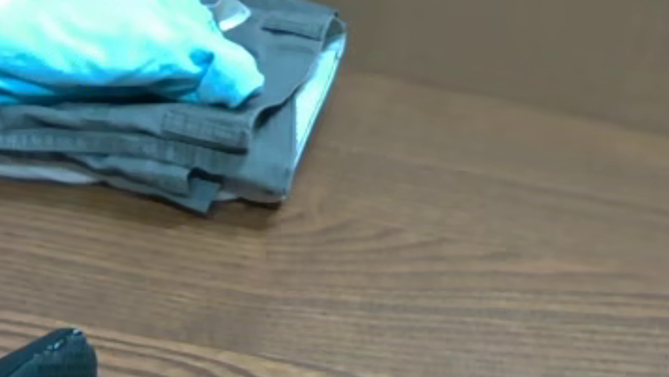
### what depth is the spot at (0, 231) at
355 mm

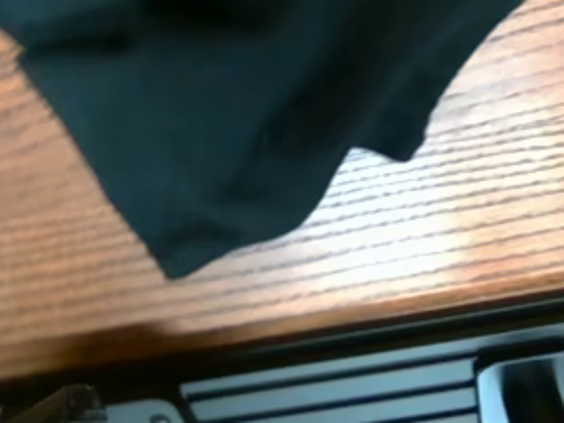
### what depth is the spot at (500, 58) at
206 mm

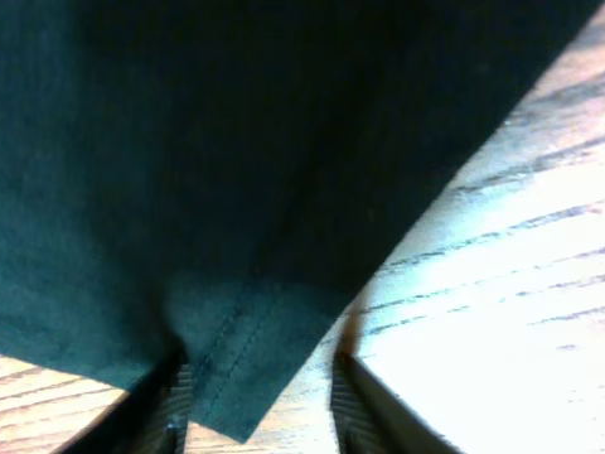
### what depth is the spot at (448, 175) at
66 mm

